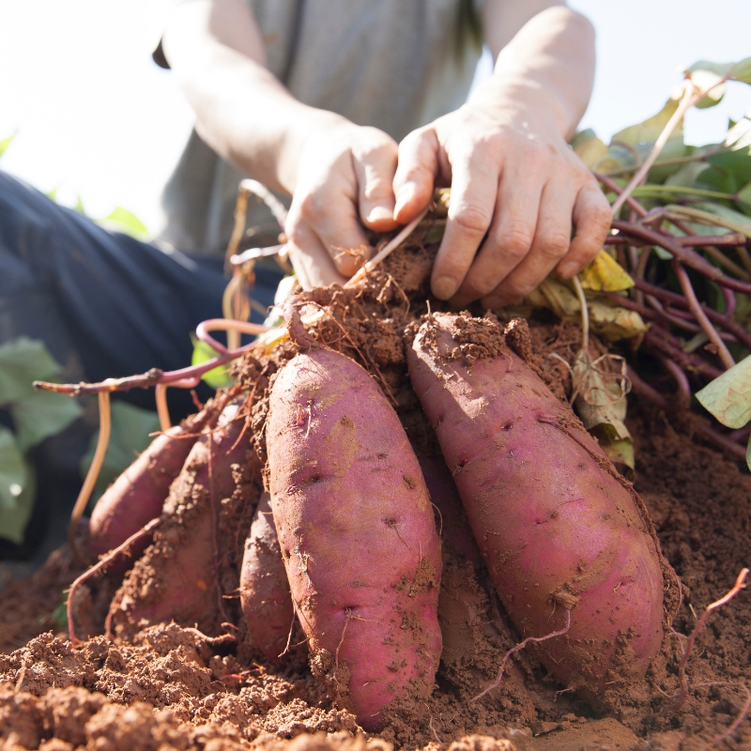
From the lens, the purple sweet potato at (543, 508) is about 36cm away.
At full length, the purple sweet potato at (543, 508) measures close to 18cm.
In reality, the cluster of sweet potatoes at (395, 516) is 25cm wide.
